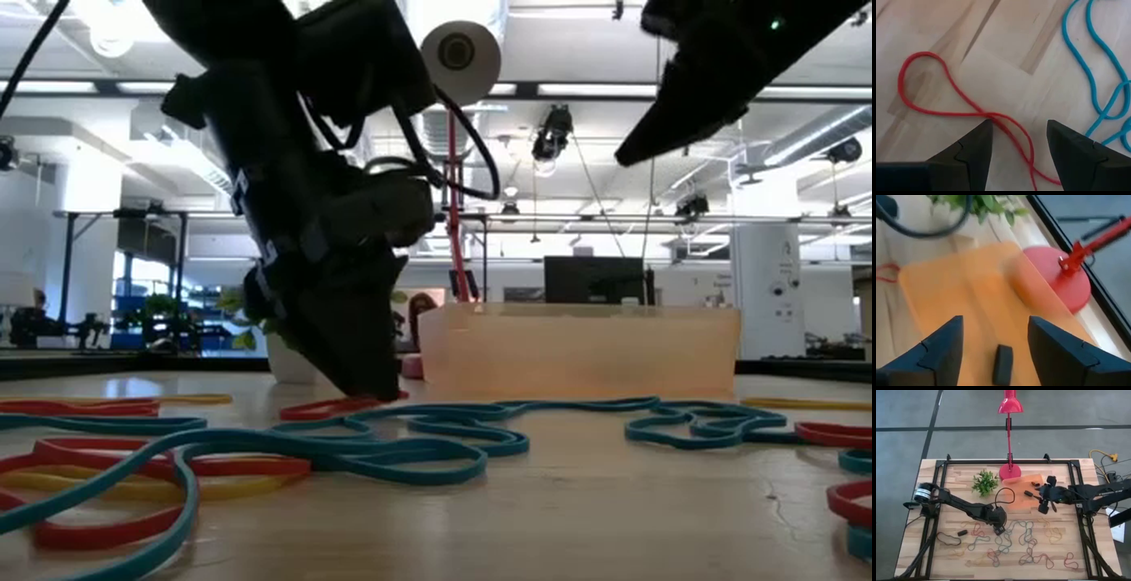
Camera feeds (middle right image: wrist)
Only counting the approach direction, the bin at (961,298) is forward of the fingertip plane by 21.2 centimetres.
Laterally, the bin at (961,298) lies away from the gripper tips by 3.9 centimetres to the left.
